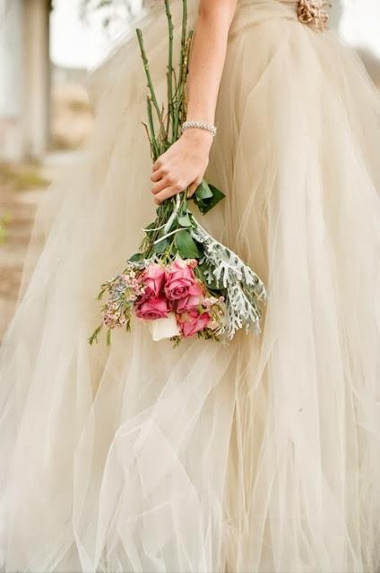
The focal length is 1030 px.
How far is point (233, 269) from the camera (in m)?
1.752
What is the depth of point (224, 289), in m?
1.763
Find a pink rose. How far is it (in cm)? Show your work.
Location: (178, 280)
Edge pixels: (173, 300), (184, 260)
Size in the image = √((184 - 173)² + (300 - 260)²) = 41 px
Real size ≈ 6.7 cm
Depth = focal length · real size / size in the image = 1030 · 6.7 / 41 = 168.3 cm
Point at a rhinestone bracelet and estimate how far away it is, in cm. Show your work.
Location: (199, 126)
Edge pixels: (182, 124), (215, 129)
Size in the image = √((215 - 182)² + (129 - 124)²) = 33 px
Real size ≈ 5.9 cm
Depth = focal length · real size / size in the image = 1030 · 5.9 / 33 = 184.2 cm
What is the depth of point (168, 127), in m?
1.874
